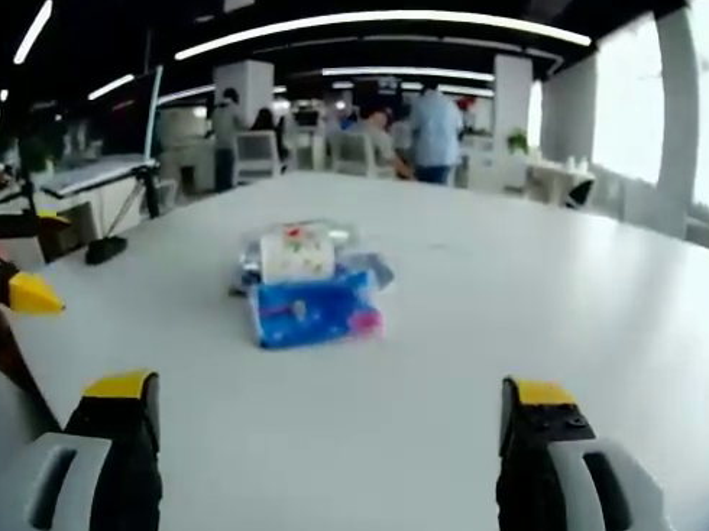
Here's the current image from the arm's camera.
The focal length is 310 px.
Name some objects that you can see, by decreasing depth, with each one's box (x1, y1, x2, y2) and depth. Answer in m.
- computer monitor: [294, 109, 318, 127]; 3.572 m
- green potted plant: [506, 129, 528, 155]; 2.899 m
- white chair: [234, 130, 282, 185]; 2.805 m
- white chair: [331, 132, 395, 178]; 2.475 m
- blue plastic packet: [249, 271, 382, 349]; 0.331 m

